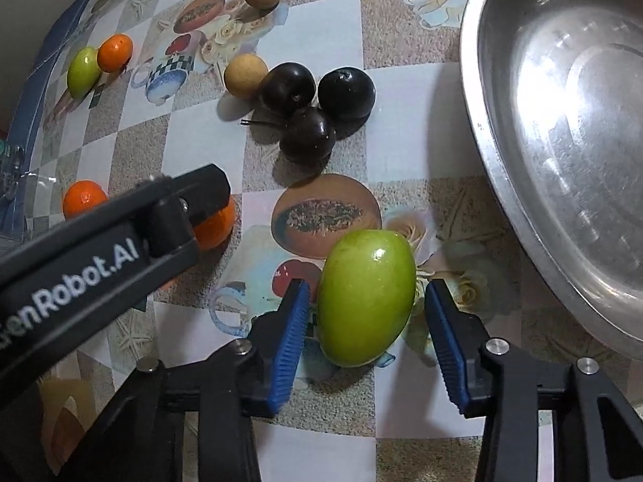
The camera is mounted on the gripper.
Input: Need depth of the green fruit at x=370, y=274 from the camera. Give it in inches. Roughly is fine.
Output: Approximately 4 in
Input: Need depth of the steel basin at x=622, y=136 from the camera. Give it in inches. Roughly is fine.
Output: Approximately 5 in
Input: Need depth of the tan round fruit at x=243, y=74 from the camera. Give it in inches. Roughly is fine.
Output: Approximately 6 in
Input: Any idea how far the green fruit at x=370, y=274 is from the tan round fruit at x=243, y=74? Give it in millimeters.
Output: Approximately 119 mm
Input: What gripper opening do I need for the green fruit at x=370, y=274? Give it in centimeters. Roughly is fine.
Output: Approximately 3 cm
